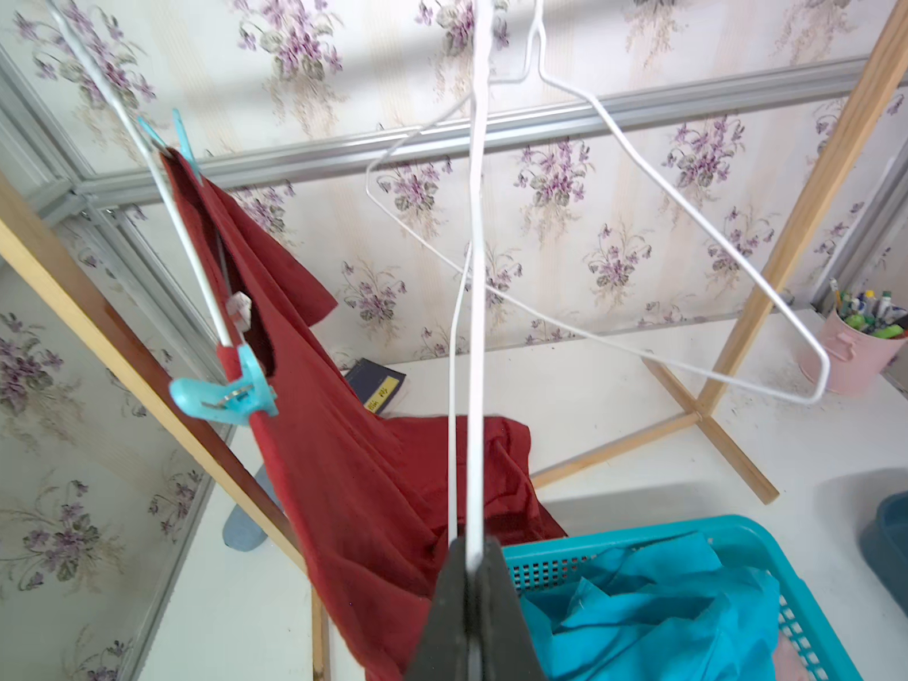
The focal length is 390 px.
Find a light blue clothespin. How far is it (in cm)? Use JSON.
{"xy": [227, 403], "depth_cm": 14.0}
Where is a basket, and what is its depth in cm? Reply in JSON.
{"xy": [541, 564], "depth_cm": 41.4}
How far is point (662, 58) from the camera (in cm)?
50.8
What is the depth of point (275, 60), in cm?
47.0
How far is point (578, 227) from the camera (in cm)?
65.4
